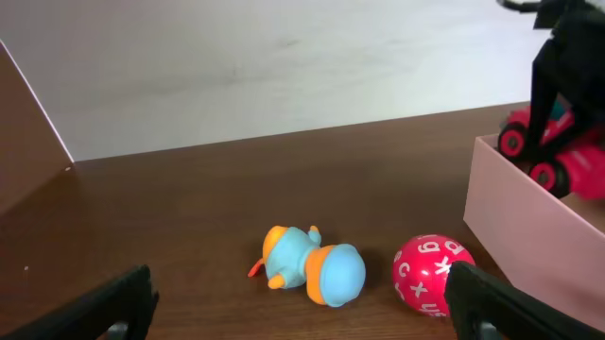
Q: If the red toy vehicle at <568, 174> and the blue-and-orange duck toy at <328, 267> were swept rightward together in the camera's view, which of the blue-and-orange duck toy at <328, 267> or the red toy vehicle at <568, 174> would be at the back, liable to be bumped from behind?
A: the blue-and-orange duck toy
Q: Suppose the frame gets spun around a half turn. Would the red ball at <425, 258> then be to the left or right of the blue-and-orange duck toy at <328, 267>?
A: left
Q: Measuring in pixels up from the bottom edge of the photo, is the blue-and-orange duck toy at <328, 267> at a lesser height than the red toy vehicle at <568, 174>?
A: yes
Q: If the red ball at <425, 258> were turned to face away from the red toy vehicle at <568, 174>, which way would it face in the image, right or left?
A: left
